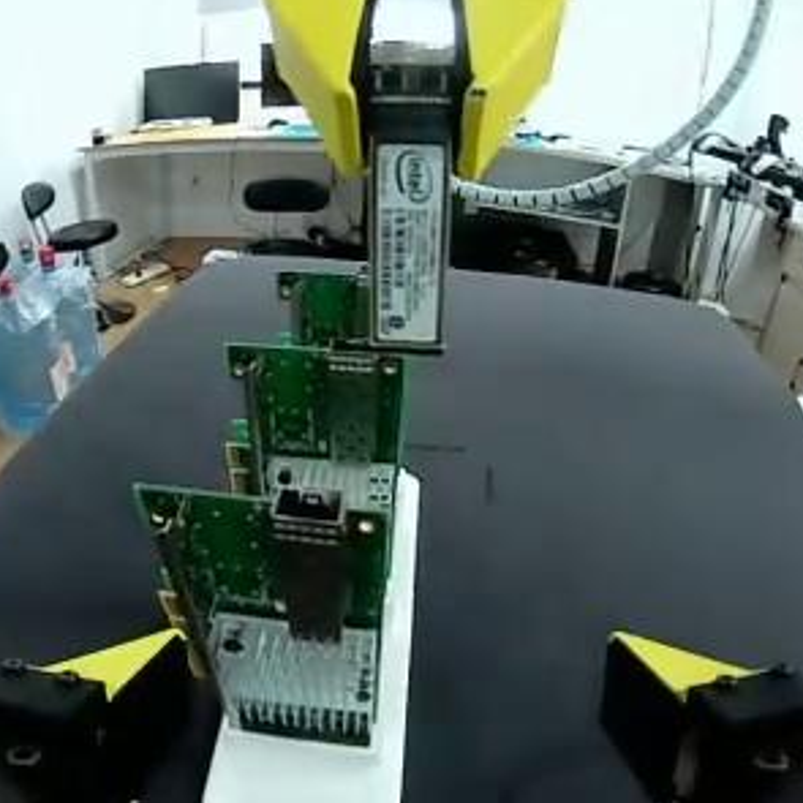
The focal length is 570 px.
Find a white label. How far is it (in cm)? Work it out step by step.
Position in the image: (406, 172)
Edges: (374, 242), (442, 245)
Size in pixels = sqrt((442 - 374)**2 + (245 - 242)**2) = 68 px
Actual size ~ 1.4 cm
Distance = focal length * actual size / size in pixels = 570 * 1.4 / 68 = 11.7 cm
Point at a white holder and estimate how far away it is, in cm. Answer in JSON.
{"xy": [317, 793], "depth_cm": 19.8}
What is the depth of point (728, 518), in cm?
34.9
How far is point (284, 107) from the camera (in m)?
2.535
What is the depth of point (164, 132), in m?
2.476
